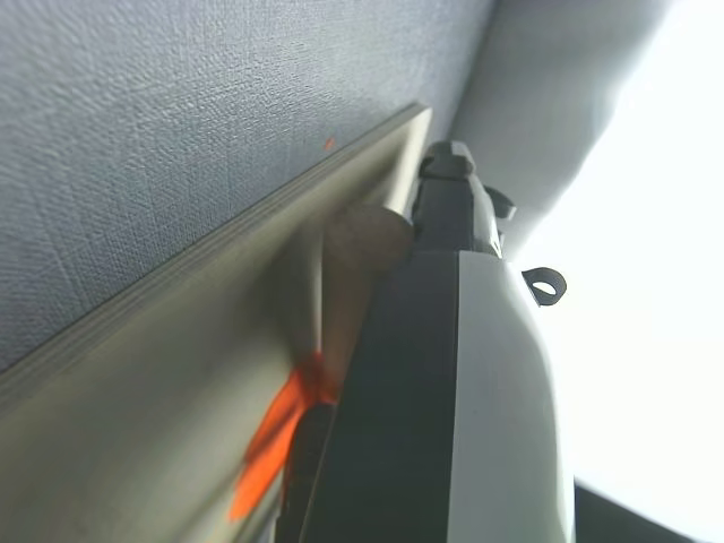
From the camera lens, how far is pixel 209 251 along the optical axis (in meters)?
0.085

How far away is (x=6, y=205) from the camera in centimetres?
4.3

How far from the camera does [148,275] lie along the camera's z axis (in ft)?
0.230
